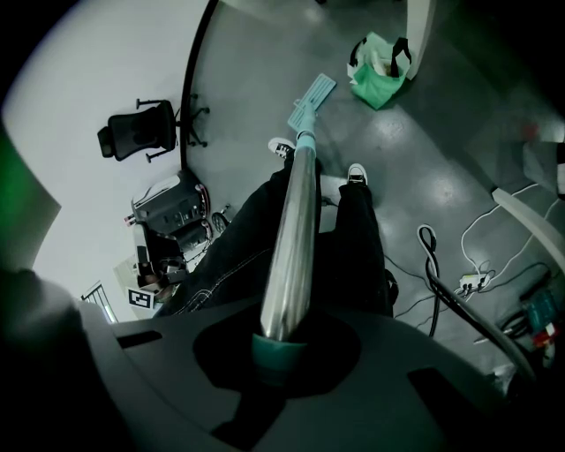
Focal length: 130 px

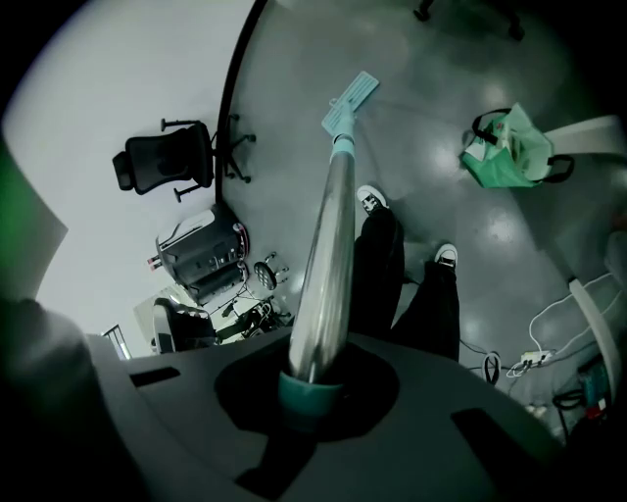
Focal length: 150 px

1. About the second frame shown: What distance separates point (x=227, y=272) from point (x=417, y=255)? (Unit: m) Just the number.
2.53
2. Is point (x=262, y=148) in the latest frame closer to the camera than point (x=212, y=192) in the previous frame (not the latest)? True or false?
True.
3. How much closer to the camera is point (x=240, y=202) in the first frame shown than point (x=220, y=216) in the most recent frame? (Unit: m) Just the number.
0.27
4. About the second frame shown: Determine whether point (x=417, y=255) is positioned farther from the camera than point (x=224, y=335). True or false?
False.
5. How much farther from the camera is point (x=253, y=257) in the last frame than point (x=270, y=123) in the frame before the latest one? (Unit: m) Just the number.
1.19
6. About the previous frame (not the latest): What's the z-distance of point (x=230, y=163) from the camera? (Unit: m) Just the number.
1.21
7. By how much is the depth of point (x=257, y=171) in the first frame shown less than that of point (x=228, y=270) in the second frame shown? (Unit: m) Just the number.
1.17
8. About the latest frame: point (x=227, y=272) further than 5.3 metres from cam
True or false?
False.
